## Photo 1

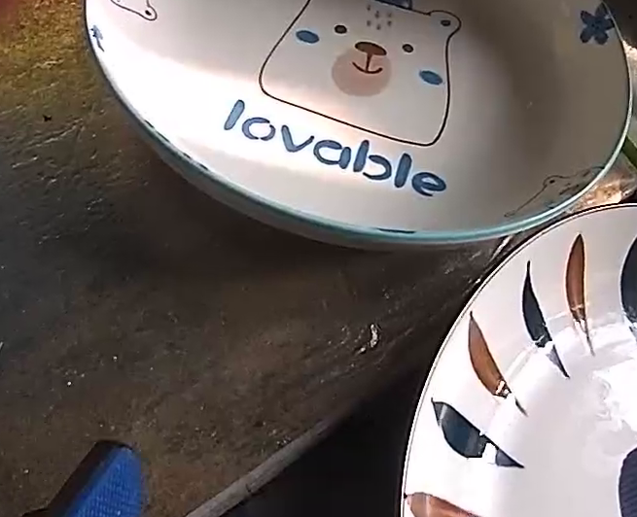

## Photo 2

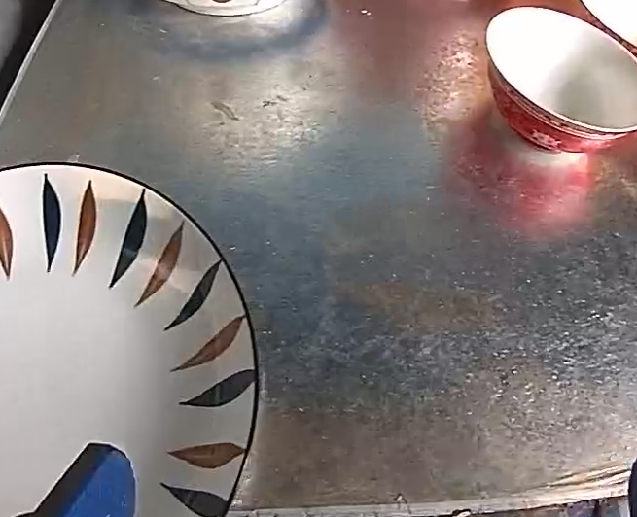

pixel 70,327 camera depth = 23.6 cm
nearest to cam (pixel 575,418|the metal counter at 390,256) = pixel 575,418
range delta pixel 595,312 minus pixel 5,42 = -12.1 cm
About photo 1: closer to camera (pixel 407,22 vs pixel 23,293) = pixel 23,293
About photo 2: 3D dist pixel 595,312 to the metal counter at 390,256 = 10.8 cm
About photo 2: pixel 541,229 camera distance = 30.1 cm
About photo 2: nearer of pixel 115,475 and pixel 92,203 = pixel 115,475
